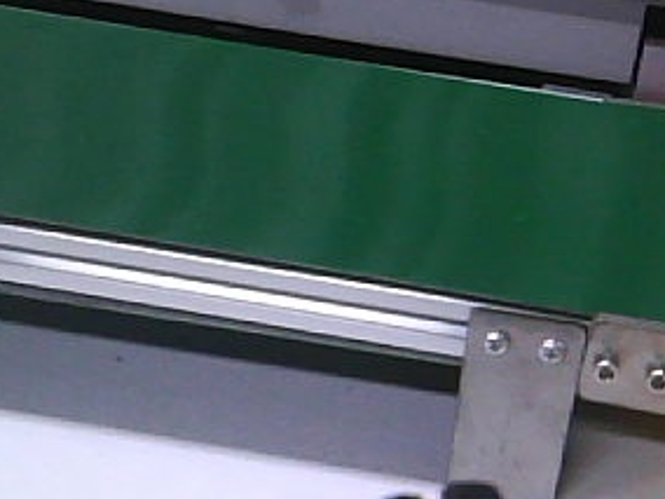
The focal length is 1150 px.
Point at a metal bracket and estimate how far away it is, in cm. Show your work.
Position in the image: (520, 368)
Endpoints: (459, 395), (569, 417)
Size in the image = √((569 - 459)² + (417 - 395)²) = 112 px
Real size ≈ 3.2 cm
Depth = focal length × real size / size in the image = 1150 × 3.2 / 112 = 32.9 cm
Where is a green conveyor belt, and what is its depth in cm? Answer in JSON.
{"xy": [333, 165], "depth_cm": 38.0}
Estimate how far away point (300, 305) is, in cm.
32.8
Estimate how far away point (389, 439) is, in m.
0.374
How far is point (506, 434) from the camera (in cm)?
34.1
